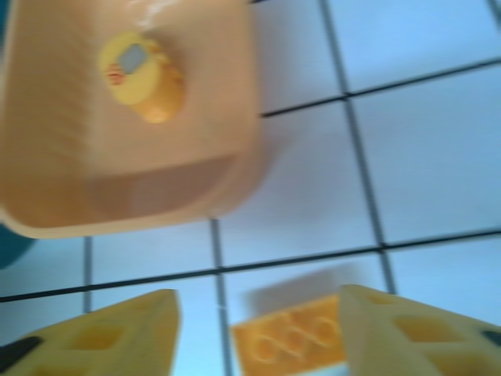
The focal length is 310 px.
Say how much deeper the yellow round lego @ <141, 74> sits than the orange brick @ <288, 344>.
about 1.8 inches

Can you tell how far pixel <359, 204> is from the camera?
about 7.3 inches

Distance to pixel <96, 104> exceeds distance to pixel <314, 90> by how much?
about 1.6 inches

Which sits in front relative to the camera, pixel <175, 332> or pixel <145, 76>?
pixel <175, 332>

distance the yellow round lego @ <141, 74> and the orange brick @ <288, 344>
about 7.4 inches

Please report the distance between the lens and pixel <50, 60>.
about 8.9 inches

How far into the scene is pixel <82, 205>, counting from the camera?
about 8.8 inches

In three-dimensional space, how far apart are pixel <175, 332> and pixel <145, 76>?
about 6.7 inches

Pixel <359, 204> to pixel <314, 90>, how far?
about 3.3 inches

